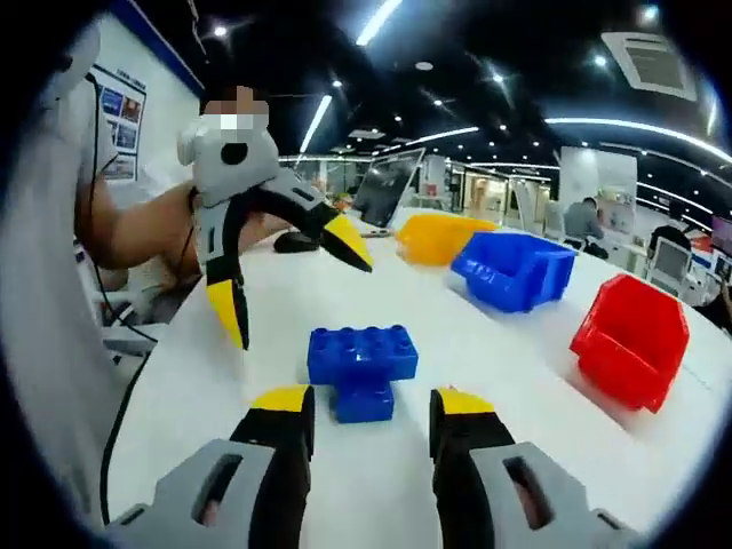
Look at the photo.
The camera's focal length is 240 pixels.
Between the blue block at (347, 355) and the blue bin at (532, 271), how far is it (meters)?
0.225
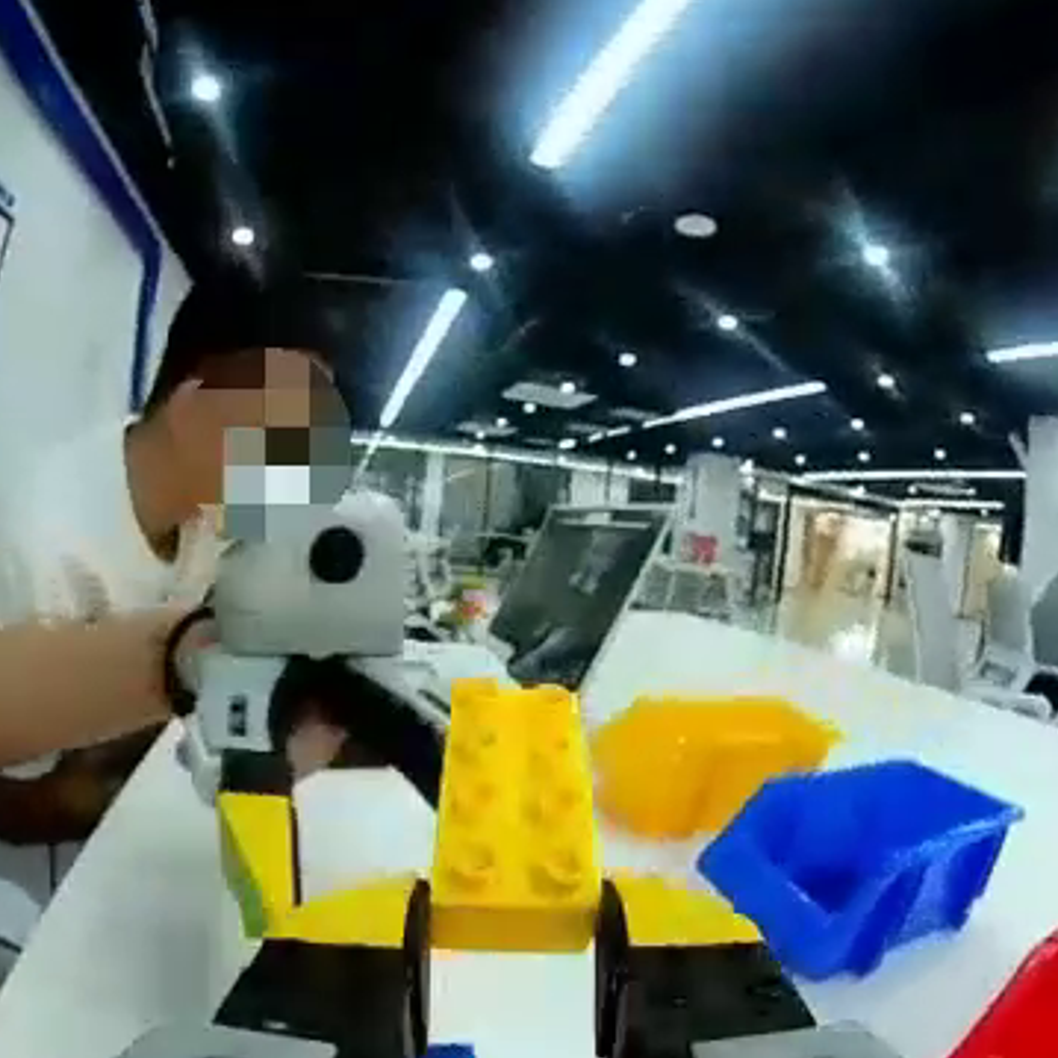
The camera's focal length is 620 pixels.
Between the blue bin at (856, 862) and the yellow bin at (685, 758), how far is it (meters)?
0.147
